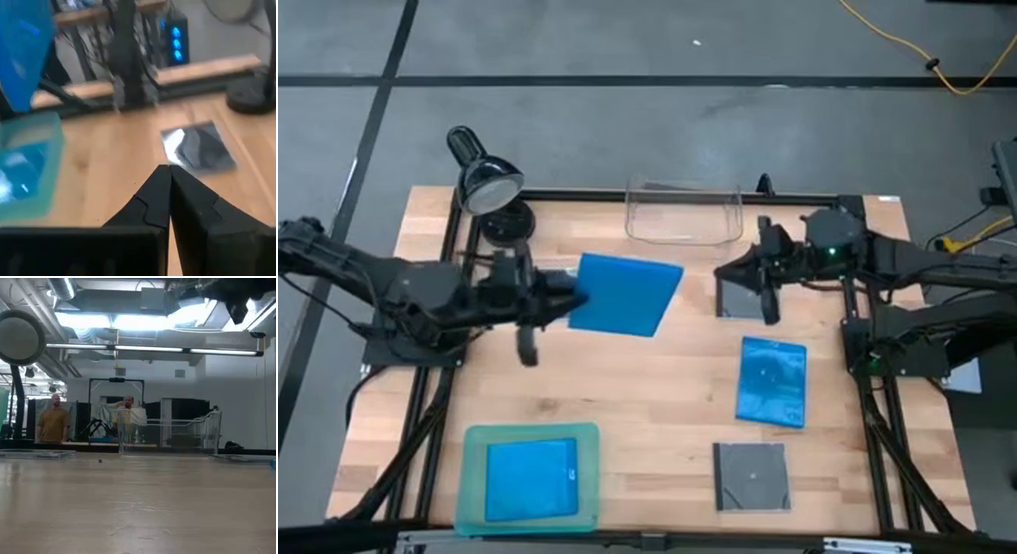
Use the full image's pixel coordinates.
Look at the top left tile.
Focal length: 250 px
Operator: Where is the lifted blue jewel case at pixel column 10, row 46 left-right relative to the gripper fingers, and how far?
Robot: 10.3 centimetres left
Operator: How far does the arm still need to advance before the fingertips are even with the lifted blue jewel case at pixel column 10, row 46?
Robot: about 7.9 centimetres
